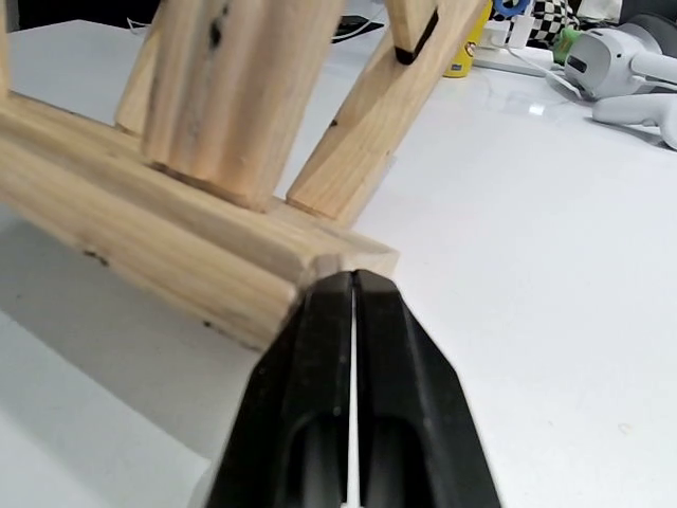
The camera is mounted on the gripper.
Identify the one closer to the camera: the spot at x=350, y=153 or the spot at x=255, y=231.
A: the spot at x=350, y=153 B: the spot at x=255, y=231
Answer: B
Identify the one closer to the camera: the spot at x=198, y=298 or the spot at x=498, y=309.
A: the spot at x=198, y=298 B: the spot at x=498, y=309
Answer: A
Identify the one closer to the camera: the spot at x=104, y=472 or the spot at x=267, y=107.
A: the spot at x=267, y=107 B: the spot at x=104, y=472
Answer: A
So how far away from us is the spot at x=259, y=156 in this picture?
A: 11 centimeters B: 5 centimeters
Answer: A
